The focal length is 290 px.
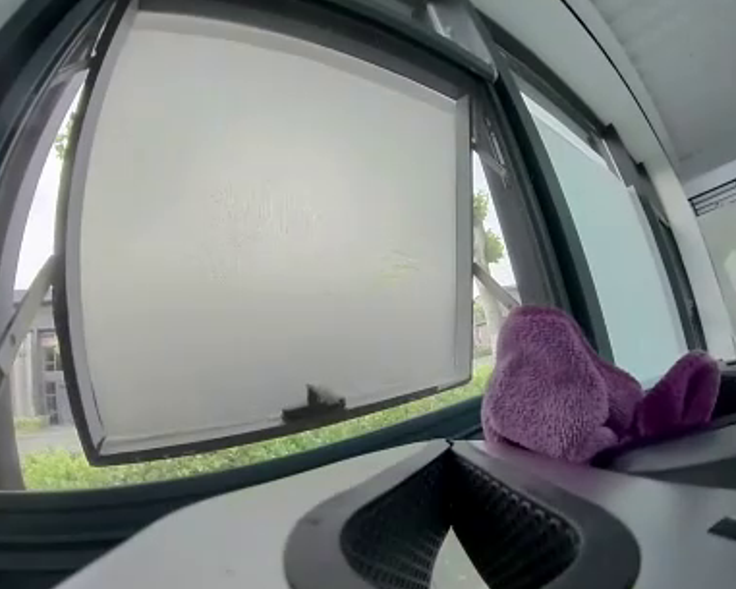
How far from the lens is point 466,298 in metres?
0.662

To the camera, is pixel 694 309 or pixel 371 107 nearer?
pixel 371 107

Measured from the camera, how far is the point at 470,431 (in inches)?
11.58

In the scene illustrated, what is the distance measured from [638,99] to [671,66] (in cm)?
39.4

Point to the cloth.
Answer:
(559, 387)

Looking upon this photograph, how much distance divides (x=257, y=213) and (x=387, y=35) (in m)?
0.424

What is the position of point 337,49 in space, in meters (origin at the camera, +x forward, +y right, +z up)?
(0.494, -0.086, 0.482)

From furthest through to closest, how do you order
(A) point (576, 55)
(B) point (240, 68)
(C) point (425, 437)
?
(A) point (576, 55) > (B) point (240, 68) > (C) point (425, 437)

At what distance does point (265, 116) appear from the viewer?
476mm

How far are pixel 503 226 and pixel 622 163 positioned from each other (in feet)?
6.042

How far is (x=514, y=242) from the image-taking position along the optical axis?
0.548 m

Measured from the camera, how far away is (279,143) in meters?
0.489

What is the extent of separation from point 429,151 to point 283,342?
517mm

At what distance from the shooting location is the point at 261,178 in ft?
1.567

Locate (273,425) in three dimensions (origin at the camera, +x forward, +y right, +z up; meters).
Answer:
(0.470, -0.164, -0.215)

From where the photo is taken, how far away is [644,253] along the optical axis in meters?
1.151

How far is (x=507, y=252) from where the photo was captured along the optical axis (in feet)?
1.895

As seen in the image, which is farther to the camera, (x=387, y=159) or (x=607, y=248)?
(x=607, y=248)
